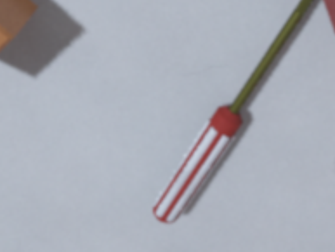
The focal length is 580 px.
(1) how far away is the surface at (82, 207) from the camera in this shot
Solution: 30.0cm.
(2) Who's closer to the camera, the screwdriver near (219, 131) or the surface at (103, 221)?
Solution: The screwdriver near (219, 131).
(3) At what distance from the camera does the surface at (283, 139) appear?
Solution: 26.8cm.
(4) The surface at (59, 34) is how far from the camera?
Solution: 25.3cm.
